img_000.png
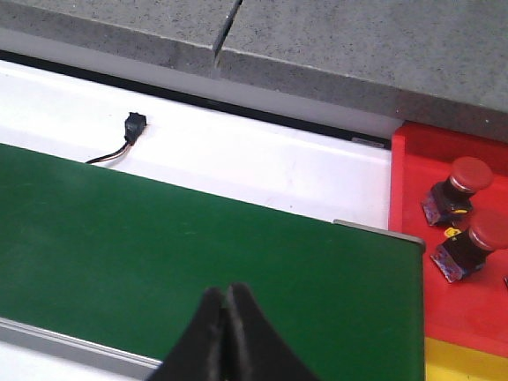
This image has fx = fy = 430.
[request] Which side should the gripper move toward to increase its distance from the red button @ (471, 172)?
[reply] Left.
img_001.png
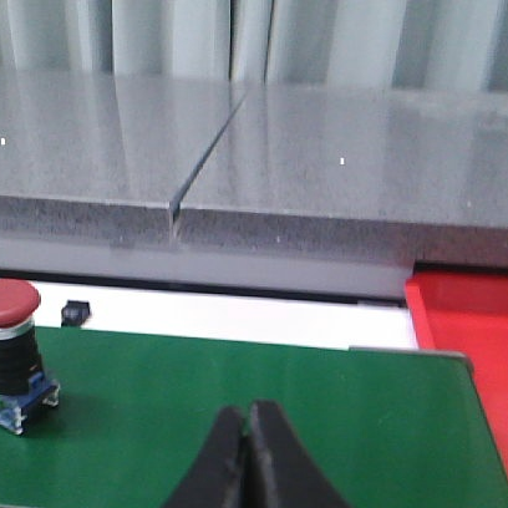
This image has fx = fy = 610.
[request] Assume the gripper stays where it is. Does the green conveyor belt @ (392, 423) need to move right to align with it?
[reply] No.
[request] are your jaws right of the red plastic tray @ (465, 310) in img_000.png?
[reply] No.
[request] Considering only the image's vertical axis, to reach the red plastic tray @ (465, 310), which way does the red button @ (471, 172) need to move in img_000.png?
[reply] Down.
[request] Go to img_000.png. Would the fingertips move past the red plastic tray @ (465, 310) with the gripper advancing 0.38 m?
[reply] Yes.
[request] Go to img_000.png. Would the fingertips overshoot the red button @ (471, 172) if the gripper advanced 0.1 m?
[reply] No.
